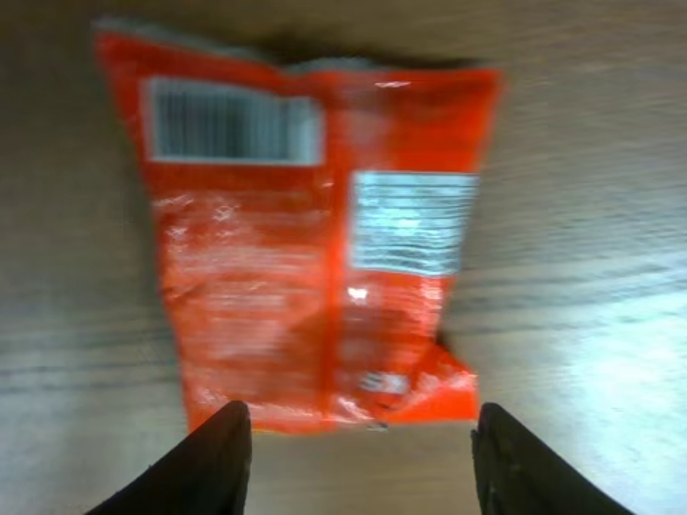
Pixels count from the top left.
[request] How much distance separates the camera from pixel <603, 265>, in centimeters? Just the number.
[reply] 16.7
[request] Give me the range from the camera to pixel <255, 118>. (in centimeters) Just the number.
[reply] 13.7
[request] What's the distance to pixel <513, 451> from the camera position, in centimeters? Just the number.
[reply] 7.1
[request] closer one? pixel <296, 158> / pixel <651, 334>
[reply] pixel <296, 158>
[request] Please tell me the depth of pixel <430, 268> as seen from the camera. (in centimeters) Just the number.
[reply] 15.2
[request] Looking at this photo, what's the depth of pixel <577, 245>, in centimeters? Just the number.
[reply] 16.5
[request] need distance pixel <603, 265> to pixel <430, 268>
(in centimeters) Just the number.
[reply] 6.9
